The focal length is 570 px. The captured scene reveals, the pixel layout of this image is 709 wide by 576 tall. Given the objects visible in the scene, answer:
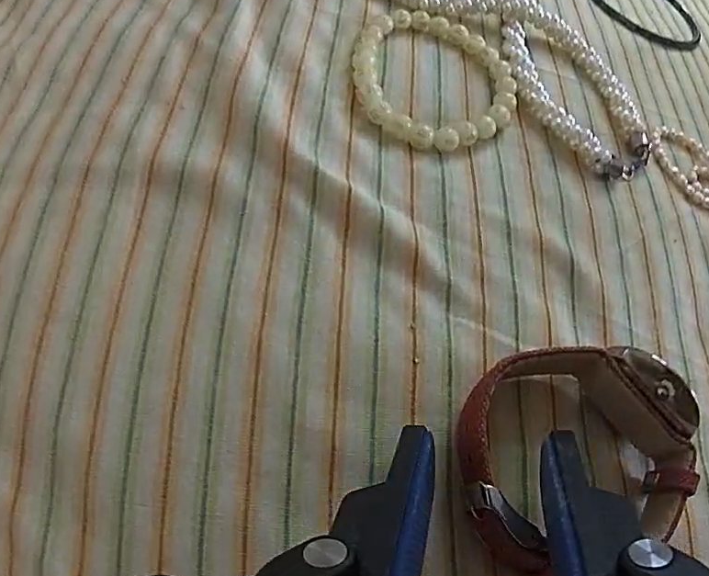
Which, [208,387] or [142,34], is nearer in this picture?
[208,387]

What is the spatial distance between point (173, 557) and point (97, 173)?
0.098m

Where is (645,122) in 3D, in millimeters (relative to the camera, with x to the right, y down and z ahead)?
(109, -65, 190)

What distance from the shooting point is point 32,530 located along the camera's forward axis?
0.336ft

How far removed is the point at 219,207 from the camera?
0.144m

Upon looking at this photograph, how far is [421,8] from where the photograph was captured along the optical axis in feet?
0.644

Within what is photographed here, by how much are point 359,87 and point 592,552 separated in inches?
5.69

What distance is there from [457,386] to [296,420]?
0.040 meters

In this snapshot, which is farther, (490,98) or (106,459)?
(490,98)

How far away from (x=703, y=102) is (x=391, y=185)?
158mm

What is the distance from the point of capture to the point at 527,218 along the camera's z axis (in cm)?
15.8

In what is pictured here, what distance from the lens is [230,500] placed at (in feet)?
0.377

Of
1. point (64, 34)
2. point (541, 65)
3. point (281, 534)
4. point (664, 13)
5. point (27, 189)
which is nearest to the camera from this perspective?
point (281, 534)

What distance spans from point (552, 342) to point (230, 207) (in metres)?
0.092

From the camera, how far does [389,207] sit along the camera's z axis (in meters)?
0.153

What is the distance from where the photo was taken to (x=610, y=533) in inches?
2.90

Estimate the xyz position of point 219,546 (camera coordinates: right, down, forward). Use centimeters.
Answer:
(-3.1, 5.4, 11.0)

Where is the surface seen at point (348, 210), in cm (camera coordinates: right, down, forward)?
(-0.2, -2.0, 15.0)

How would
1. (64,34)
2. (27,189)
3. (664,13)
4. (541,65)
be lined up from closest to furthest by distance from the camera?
(27,189) < (64,34) < (541,65) < (664,13)

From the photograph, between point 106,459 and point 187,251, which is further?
point 187,251

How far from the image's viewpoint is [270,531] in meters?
0.113

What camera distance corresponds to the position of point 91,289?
12.9 cm

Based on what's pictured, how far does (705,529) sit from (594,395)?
0.173 feet
